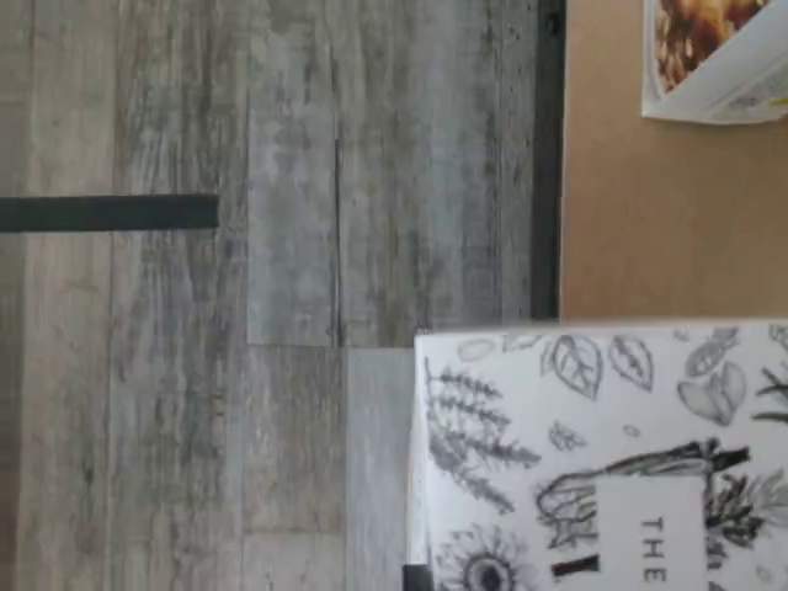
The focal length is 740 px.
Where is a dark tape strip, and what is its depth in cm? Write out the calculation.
Pixel: (140, 212)
Edges: (108, 195), (109, 230)
Span in pixels = sqrt((109 - 108)^2 + (230 - 195)^2) = 35 px
Physical span ≈ 1.8 cm
Distance = focal length * physical span / span in pixels = 740 * 1.8 / 35 = 38.1 cm
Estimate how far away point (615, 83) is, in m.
0.321
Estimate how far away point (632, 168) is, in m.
0.320
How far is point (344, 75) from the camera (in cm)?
39.8
